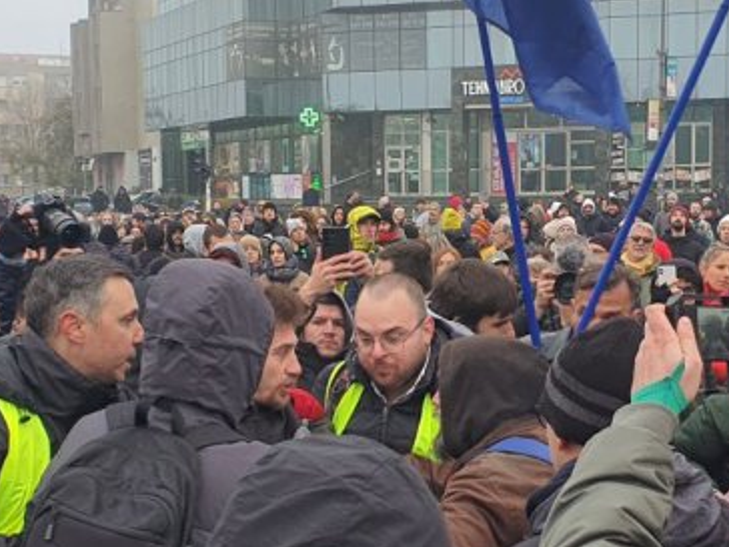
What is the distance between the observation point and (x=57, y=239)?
5.77 meters

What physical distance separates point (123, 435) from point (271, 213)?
1610cm

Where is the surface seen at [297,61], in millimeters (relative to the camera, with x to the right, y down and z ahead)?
(-2728, -8681, 55483)

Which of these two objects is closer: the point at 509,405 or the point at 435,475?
the point at 509,405

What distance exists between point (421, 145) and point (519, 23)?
157 ft

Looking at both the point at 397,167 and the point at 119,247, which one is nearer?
the point at 119,247

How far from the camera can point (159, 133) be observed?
2829 inches

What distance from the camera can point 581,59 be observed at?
4.82 metres

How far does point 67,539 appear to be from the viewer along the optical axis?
2.56 m

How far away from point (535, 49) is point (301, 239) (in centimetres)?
974

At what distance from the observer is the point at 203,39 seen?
61524 millimetres

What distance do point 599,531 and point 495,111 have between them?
2465 mm

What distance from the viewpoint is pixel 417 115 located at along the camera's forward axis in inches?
2066

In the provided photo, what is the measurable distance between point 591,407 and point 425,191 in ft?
162

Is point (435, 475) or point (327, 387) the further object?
point (327, 387)

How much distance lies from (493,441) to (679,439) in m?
1.35

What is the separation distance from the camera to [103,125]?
77511 millimetres

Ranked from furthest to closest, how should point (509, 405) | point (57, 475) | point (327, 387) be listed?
point (327, 387)
point (509, 405)
point (57, 475)

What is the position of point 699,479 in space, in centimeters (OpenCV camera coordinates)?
(61, 37, 243)

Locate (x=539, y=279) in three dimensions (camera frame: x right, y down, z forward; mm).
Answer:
(1034, 35, 7948)

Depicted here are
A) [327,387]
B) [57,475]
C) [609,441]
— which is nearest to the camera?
[609,441]

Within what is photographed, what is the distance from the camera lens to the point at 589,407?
2847 millimetres

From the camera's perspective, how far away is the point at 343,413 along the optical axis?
184 inches
